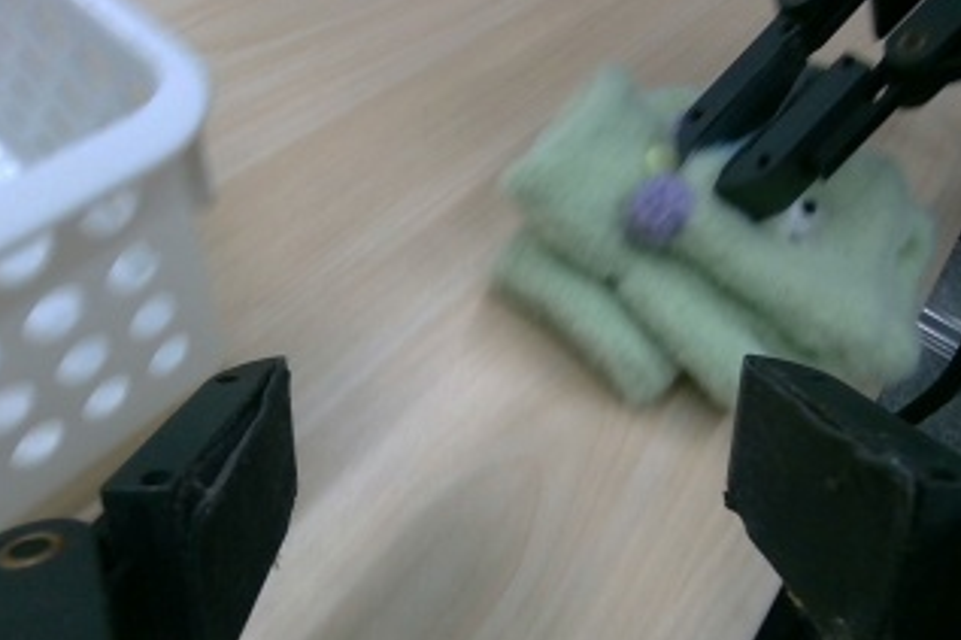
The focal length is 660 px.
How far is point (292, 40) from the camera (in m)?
0.245
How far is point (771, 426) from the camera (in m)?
0.086
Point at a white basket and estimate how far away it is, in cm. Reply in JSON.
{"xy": [19, 338], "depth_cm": 10.6}
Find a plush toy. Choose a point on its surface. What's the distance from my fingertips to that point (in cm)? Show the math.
Where the fingertips would meet: at (520, 392), depth ≈ 11.4 cm
Plush toy: at (674, 286), depth ≈ 16.7 cm
Forward = object depth - fingertip depth = 16.7 - 11.4 = 5.3 cm
Right of the fingertips ≈ 4.4 cm
Down from the fingertips ≈ -2.3 cm
Distance = sqrt(forward^2 + right^2 + down^2) = sqrt(5.3^2 + 4.4^2 + (-2.3)^2) = 7.3 cm
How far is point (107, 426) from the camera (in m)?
0.142
